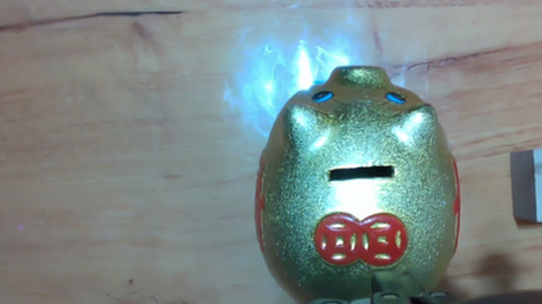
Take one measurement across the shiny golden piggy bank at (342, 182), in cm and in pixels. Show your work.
Real span ≈ 12.1 cm
Endpoints: (256, 187), (457, 177)
Span in the image = √((457 − 256)² + (187 − 177)²) = 201 px
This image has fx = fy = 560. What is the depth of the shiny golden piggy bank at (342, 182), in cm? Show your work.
Depth = focal length × real span ÷ span in the image = 560 × 12.1 ÷ 201 = 33.7 cm
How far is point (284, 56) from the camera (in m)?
0.432
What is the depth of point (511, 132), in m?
0.425
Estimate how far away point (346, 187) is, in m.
0.309
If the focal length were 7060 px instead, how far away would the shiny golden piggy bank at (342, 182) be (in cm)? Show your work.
Depth = focal length × real span ÷ span in the image = 7060 × 12.1 ÷ 201 = 425.0 cm
